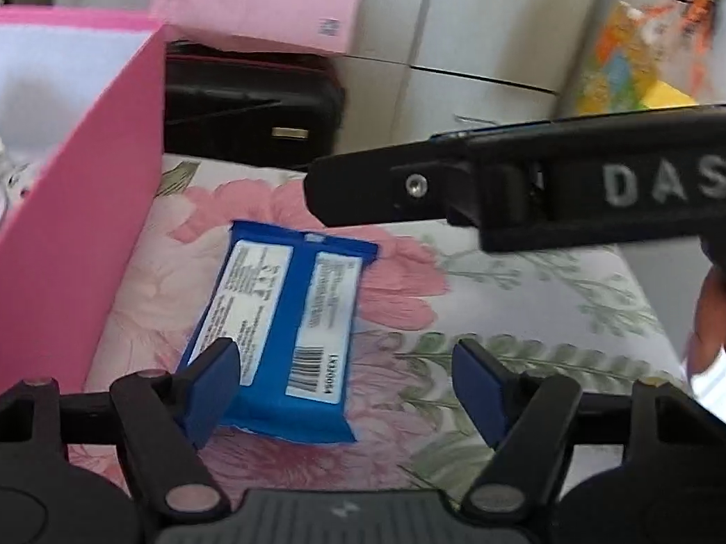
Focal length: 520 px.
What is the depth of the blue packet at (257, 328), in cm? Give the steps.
True size ≈ 6.7 cm
Opposite edges: (201, 319), (351, 345)
Size in pixels = √((351 - 201)² + (345 - 319)²) = 152 px
Distance from the camera = focal length · true size / size in pixels = 520 · 6.7 / 152 = 22.9 cm
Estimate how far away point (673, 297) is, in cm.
63.0
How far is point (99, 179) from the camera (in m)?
0.189
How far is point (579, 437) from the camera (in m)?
0.089
